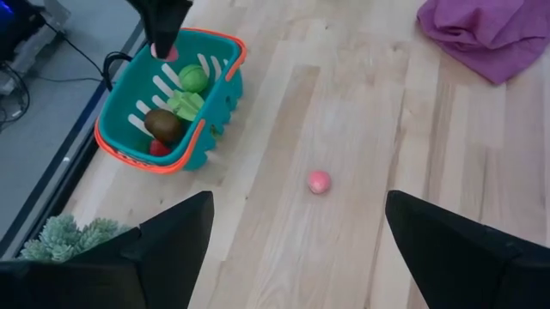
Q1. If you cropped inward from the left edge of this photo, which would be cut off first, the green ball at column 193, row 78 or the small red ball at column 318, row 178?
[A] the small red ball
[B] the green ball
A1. [B]

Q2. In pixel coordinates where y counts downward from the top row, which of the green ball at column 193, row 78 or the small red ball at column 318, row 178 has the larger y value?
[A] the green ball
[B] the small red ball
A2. [B]

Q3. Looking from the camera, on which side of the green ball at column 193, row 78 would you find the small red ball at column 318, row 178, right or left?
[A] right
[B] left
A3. [A]

